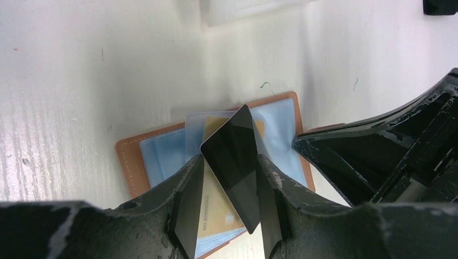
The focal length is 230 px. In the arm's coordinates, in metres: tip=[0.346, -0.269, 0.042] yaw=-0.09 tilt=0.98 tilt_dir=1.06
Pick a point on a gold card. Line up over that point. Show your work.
Gold card: pixel (220, 220)
Spot straight below the gripper: (220, 157)
Gap right in the picture ~ 0.003 m
Gap up in the picture ~ -0.048 m
Picture right, in the arm's axes = (cos(yaw), sin(yaw)) = (cos(-0.09), sin(-0.09)) = (0.996, -0.090)
Picture up, in the arm's axes = (-sin(yaw), cos(yaw)) = (0.090, 0.996)
Move = gap right * picture right + gap up * picture up = 0.003 * (0.996, -0.090) + (-0.048) * (0.090, 0.996) = (-0.001, -0.048) m
Goal = tip + move = (0.346, -0.269) + (-0.001, -0.048) = (0.345, -0.317) m
Distance to move = sqrt((-0.001)**2 + (-0.048)**2) = 0.048 m
Lined up already (within 0.02 m)? 0.048 >= 0.02, so no
